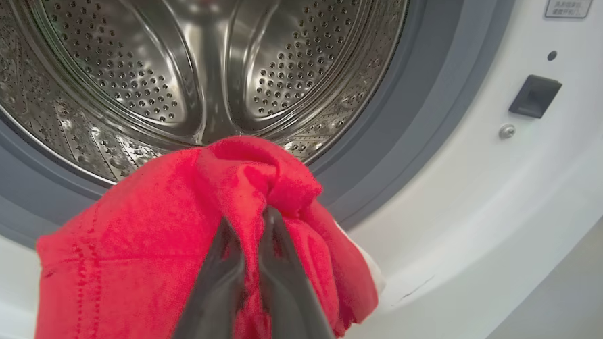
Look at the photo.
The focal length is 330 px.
- Need depth of the spot at (564,70) from the camera. Reply in plain English.
- 19.0 cm, roughly.
- The spot at (526,63) closer than the spot at (473,164)? (yes/no)
- yes
- Can you estimate how far the spot at (504,256) is from the spot at (564,70)? Reply in plain English.
- I get 12.4 cm.
- What's the distance from my viewpoint to the spot at (504,256)? Reply in plain English.
- Maybe 24.2 cm.
- how far away is the spot at (456,163) from the camera in this shot
Reply in plain English.
- Roughly 21.4 cm.
- Let me know the depth of the spot at (328,171). Reply in plain English.
- I'd estimate 24.8 cm.
